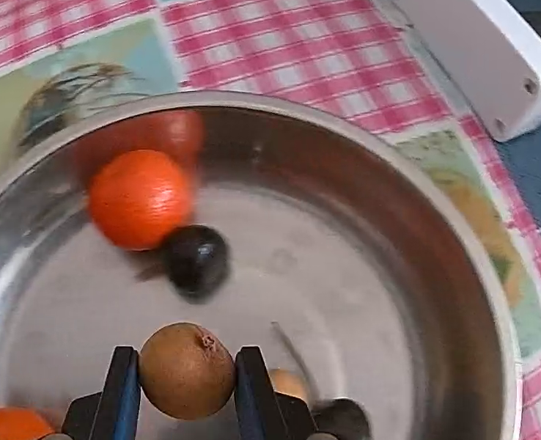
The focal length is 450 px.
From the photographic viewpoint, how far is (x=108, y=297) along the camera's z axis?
17.9cm

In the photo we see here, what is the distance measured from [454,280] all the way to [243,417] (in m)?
0.101

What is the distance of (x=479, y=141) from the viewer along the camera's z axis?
8.50 inches

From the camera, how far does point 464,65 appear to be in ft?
0.715

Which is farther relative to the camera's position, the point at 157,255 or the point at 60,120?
the point at 60,120

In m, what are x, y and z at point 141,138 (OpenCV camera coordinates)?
(-0.053, -0.034, 0.181)

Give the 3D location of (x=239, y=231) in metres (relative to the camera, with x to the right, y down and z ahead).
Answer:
(-0.013, 0.005, 0.191)

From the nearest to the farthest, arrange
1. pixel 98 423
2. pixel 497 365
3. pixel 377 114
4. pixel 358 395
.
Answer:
1. pixel 98 423
2. pixel 497 365
3. pixel 358 395
4. pixel 377 114

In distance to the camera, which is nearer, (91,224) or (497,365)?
(497,365)

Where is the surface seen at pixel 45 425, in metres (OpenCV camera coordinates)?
(-0.083, 0.079, 0.142)

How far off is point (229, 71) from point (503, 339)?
17.8 cm

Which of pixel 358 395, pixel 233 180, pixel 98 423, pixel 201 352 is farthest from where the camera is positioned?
pixel 233 180

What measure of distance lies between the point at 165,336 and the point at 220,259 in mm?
62

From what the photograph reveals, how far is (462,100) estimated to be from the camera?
22.6 cm

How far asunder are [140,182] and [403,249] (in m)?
0.107

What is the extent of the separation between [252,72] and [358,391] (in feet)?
0.527

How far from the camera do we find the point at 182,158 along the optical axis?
190 millimetres

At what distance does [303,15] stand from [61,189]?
0.167 metres

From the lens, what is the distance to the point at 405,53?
9.26 inches

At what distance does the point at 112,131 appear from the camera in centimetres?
17.5

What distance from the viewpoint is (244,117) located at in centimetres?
18.1

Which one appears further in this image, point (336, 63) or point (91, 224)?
point (336, 63)

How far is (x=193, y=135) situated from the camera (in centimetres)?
18.5
